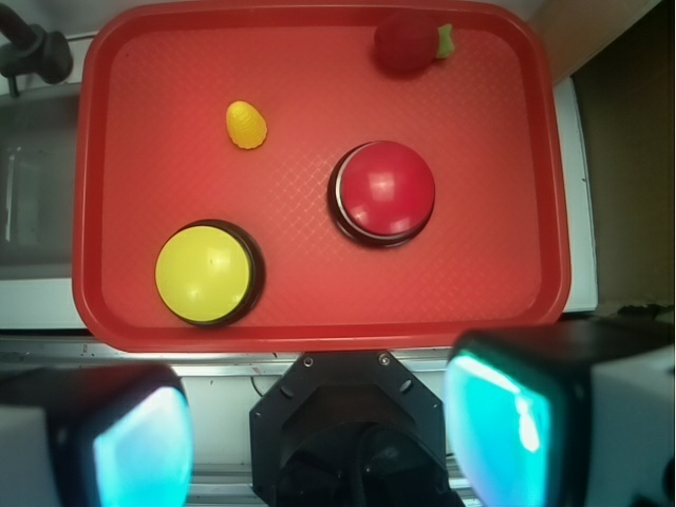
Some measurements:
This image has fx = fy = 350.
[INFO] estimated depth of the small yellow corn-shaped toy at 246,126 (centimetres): 27
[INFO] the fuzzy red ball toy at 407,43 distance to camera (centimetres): 28
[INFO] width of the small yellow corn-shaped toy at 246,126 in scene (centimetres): 3
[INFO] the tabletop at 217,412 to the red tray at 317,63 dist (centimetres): 31
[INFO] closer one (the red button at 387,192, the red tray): red button
